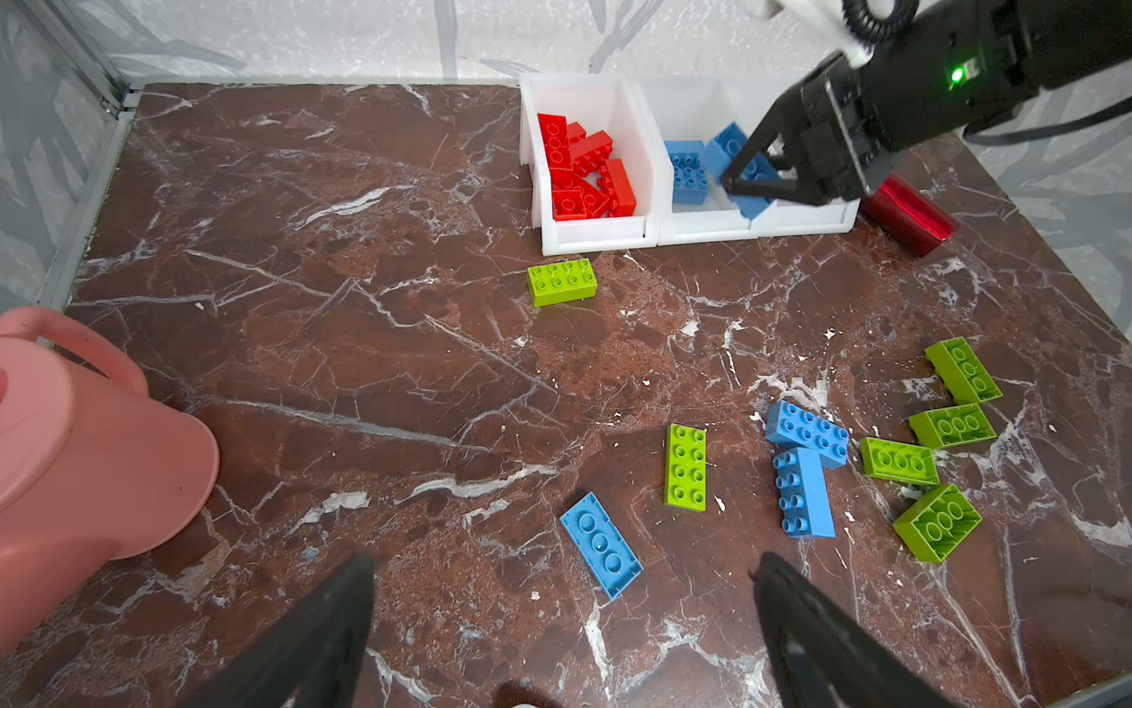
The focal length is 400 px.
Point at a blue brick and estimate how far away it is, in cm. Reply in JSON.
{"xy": [607, 554], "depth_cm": 30.0}
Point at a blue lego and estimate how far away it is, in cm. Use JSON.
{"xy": [796, 429], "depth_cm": 35.2}
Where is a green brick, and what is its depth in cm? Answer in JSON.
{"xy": [941, 520], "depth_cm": 33.9}
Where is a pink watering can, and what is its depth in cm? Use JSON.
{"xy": [108, 463], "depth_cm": 21.5}
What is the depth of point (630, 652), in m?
0.283
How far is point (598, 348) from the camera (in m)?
0.381
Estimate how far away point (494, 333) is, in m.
0.373
